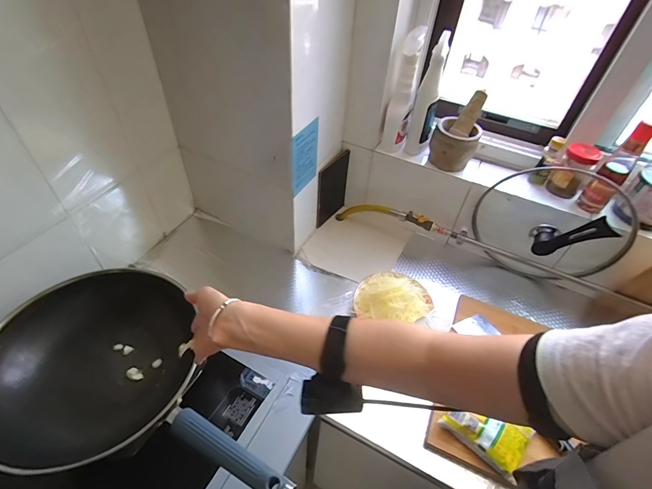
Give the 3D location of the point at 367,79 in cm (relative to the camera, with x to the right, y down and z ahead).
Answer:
(9.2, -36.6, 79.6)

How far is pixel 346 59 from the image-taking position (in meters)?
0.779

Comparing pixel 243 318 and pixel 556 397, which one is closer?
pixel 556 397

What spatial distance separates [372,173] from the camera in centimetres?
93.3

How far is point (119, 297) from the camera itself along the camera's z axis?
0.678m

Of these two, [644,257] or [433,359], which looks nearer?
[433,359]

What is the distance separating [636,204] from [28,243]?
1.168 meters

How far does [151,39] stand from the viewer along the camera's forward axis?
0.689 metres

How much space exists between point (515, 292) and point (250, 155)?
29.88 inches

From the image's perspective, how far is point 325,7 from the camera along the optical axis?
70.7cm

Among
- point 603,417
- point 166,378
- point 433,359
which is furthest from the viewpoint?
point 166,378

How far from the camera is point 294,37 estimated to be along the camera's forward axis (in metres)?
0.788

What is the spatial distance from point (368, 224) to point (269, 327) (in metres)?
0.684

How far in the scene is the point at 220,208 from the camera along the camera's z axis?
970mm

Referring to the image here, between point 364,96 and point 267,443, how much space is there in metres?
0.745

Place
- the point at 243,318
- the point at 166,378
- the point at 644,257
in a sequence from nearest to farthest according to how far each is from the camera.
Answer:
the point at 243,318 → the point at 166,378 → the point at 644,257

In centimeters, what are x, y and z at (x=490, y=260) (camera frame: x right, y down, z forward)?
(43.8, 4.2, 95.1)

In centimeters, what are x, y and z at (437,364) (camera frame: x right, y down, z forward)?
(10.1, 10.9, 32.5)

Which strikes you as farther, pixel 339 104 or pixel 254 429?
pixel 339 104

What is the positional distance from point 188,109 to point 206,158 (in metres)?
0.120

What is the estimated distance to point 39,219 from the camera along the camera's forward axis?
2.119ft

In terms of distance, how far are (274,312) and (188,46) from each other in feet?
1.768

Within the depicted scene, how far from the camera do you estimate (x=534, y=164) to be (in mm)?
849
